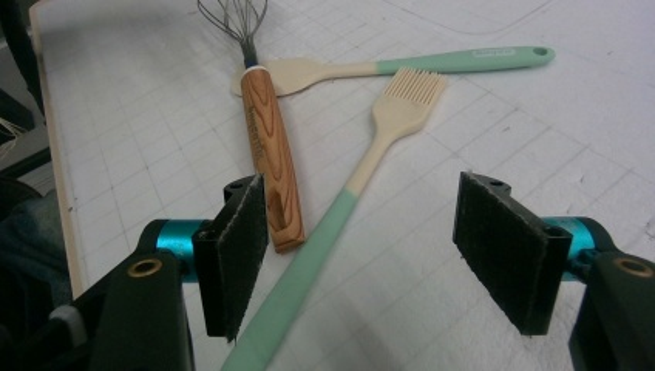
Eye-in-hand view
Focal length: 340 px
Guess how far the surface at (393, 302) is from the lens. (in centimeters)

13.6 centimeters

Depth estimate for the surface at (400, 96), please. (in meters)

0.195 meters

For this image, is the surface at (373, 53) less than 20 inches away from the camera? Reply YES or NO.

YES

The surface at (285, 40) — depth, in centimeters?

26.8 centimeters

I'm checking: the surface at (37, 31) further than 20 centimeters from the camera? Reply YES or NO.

YES

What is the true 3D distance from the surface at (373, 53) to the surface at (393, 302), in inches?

6.8 inches

